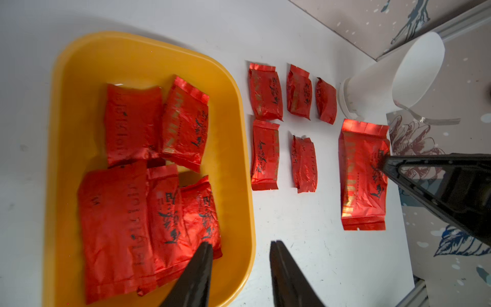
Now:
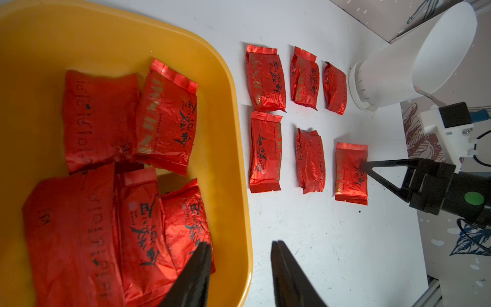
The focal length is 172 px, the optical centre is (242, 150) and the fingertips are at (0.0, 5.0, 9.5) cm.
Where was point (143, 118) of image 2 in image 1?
[168, 124]
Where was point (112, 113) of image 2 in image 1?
[142, 119]
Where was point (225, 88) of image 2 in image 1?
[233, 100]
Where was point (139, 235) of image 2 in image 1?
[164, 218]
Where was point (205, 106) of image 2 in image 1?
[215, 115]
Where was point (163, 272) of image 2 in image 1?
[182, 250]
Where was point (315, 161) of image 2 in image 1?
[308, 164]
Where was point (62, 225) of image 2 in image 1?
[108, 207]
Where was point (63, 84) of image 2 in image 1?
[105, 96]
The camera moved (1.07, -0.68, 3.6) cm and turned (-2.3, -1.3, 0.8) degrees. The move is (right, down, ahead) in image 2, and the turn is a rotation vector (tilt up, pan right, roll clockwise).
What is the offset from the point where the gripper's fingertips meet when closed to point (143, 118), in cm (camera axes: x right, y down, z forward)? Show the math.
In image 1: (168, 124)
Lens distortion: small
With the camera's turn undone = (168, 124) rotated by (2.3, 1.3, -0.8) degrees = (172, 118)
Parallax in x = 172 - 143 = 29 px
Pixels from centre = 172 - 242 = -70 px
Depth = (focal length * move right - pixels from centre * move ahead) / parallax = (172 * 1.07 - (-70) * 3.6) / 29 = (184.04 - (-252)) / 29 = 436.04 / 29 = 15.0 cm
Right of the camera ≈ -8.7 cm
Down from the camera ≈ -2.6 cm
Offset = (right, down, depth) - fingertips = (-8.7, -2.6, 15.0) - (0.0, 5.0, 9.5) = (-8.7, -7.6, 5.5) cm
If I closed now, would that point be between the fingertips? no
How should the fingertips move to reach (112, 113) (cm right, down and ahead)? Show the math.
In image 1: (142, 119)
Lens distortion: small
With the camera's turn undone = (142, 119) rotated by (2.3, 1.3, -0.8) degrees = (146, 114)
Parallax in x = 146 - 112 = 34 px
Pixels from centre = 146 - 242 = -96 px
Depth = (focal length * move right - pixels from centre * move ahead) / parallax = (172 * 1.07 - (-96) * 3.6) / 34 = (184.04 - (-345.6)) / 34 = 529.64 / 34 = 15.6 cm
Right of the camera ≈ -11.8 cm
Down from the camera ≈ -3.1 cm
Offset = (right, down, depth) - fingertips = (-11.8, -3.1, 15.6) - (0.0, 5.0, 9.5) = (-11.8, -8.1, 6.1) cm
If I closed now, would that point be between the fingertips? no
